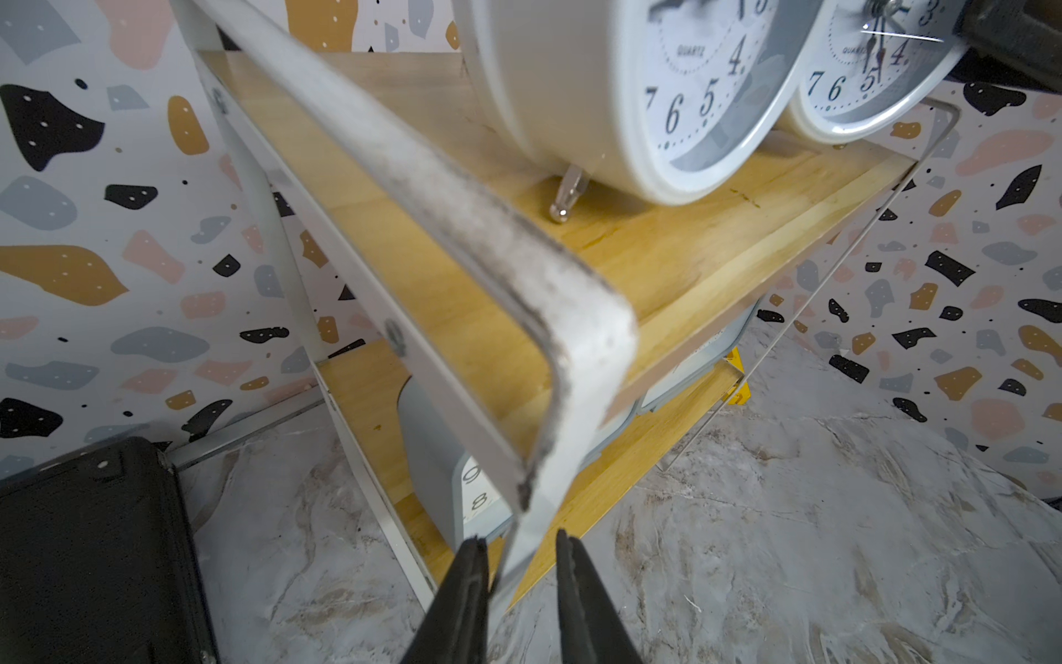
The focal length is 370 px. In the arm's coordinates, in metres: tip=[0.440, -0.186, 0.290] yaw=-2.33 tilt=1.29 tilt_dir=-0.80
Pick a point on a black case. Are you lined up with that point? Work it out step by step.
Black case: at (101, 589)
Where the gripper would land if lowered straight down: (525, 556)
Error right in the image ~ -0.254 m
Error up in the image ~ 0.042 m (as if seen from straight overhead; perspective puts the point's pixel below the landing spot)
Image right, in the arm's axes = (cos(yaw), sin(yaw)) = (cos(-2.33), sin(-2.33)) = (-0.688, -0.725)
Image up, in the arm's axes = (-sin(yaw), cos(yaw)) = (0.725, -0.688)
Move = error right * image right + error up * image up = -0.254 * (-0.688, -0.725) + 0.042 * (0.725, -0.688) = (0.205, 0.155) m
Goal = tip + move = (0.440, -0.186) + (0.205, 0.155) = (0.645, -0.031) m
Length of the move = sqrt(0.205**2 + 0.155**2) = 0.257 m
Lined up (within 0.02 m)? 0.257 >= 0.02, so no
